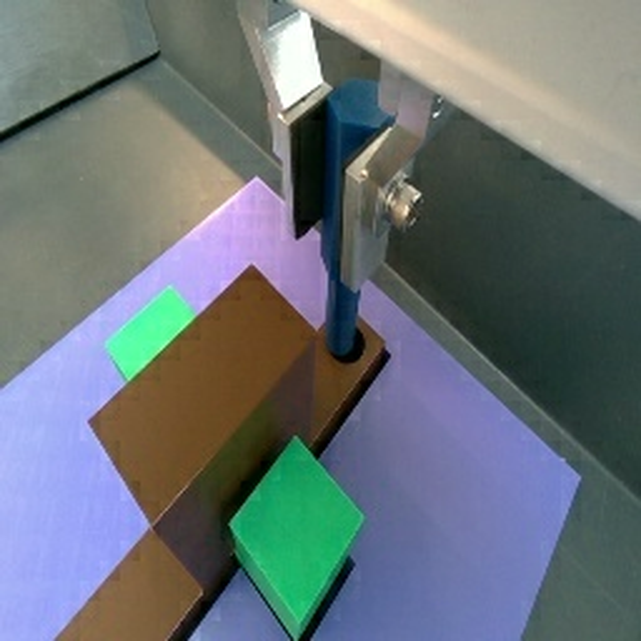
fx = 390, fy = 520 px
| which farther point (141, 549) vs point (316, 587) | point (141, 549) |
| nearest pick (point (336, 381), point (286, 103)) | point (286, 103) |
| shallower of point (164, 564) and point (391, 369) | point (164, 564) |
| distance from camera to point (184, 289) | 223 millimeters |
